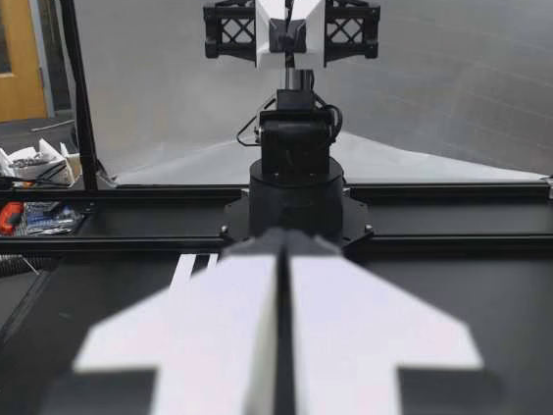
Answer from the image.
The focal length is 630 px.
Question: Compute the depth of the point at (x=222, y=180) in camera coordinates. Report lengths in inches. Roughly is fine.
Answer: 39 inches.

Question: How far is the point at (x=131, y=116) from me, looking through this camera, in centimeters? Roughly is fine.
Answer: 101 centimeters.

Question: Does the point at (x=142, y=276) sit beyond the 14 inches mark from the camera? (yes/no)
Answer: Yes.

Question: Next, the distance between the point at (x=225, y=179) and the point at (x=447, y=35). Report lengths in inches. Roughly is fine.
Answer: 17 inches.

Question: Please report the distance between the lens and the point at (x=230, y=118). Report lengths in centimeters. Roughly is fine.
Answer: 110 centimeters.

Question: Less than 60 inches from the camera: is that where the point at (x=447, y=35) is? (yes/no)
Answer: Yes.

